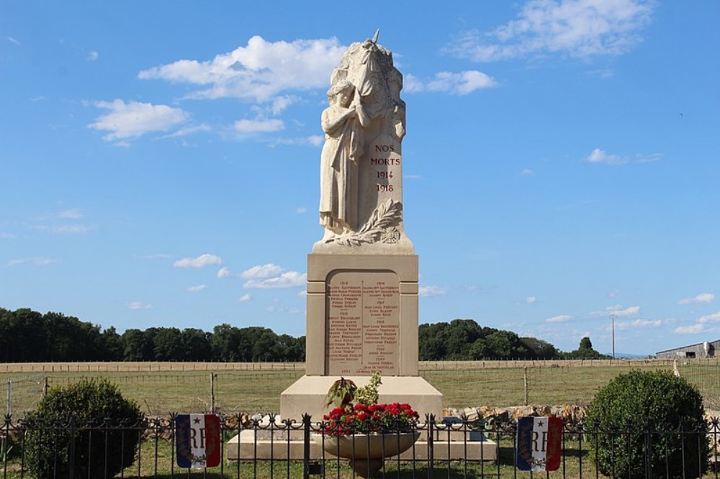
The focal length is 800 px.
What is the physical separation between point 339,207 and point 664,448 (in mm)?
6627

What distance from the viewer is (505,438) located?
16172 mm

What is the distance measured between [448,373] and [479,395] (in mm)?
15941

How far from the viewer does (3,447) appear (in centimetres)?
1382

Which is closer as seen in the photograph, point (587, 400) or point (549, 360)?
point (587, 400)

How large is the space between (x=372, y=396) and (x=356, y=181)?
16.8 feet

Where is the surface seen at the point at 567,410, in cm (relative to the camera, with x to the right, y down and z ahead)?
(452, 374, 1756)

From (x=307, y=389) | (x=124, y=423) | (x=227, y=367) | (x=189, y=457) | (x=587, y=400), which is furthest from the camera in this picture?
(x=227, y=367)

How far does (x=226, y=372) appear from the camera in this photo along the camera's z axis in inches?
2018

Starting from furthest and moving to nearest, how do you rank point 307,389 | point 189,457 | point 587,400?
point 587,400 → point 307,389 → point 189,457

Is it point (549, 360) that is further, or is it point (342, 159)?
point (549, 360)

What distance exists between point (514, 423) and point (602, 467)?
3.63 m

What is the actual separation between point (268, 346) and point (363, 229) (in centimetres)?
6469

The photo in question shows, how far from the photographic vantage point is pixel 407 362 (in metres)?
13.9

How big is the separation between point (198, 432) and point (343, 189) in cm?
666

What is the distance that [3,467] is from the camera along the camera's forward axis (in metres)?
13.2

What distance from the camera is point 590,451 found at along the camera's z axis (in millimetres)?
12070

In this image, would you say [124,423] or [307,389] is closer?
[124,423]

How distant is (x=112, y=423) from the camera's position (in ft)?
36.1

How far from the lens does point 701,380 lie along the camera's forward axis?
1401 inches

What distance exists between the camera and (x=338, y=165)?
14.5 m

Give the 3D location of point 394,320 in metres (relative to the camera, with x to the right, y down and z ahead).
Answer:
(0.61, 1.40, 13.94)

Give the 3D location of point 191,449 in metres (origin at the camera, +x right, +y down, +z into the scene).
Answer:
(-1.81, 2.27, 8.66)
